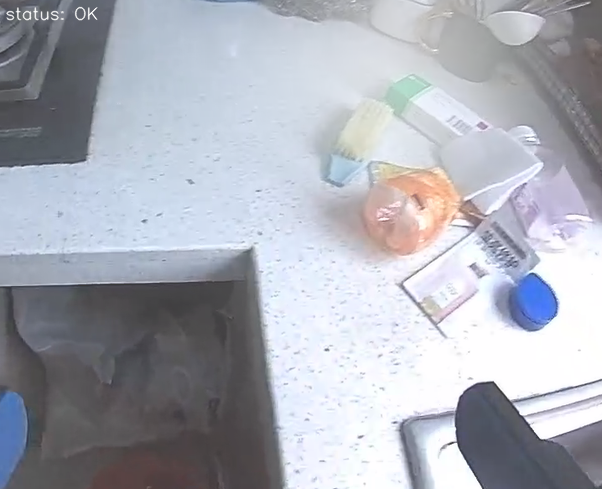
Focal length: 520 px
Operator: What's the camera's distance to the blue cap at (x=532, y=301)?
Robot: 38 centimeters
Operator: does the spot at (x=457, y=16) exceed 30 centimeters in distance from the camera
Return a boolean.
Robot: true
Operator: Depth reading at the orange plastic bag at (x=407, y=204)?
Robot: 37 centimeters
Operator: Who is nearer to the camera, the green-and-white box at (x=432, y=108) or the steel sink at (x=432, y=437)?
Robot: the steel sink
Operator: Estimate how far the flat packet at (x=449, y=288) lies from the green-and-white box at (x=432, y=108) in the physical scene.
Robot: 20 centimeters
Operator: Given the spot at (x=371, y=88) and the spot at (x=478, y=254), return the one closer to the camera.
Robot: the spot at (x=478, y=254)
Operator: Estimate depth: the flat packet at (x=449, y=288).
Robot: 39 centimeters
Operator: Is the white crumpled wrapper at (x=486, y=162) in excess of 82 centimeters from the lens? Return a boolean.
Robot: false
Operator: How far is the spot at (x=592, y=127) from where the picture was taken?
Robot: 53 centimeters
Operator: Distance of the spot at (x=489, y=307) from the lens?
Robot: 39 centimeters
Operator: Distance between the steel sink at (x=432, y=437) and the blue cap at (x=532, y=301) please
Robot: 15 centimeters
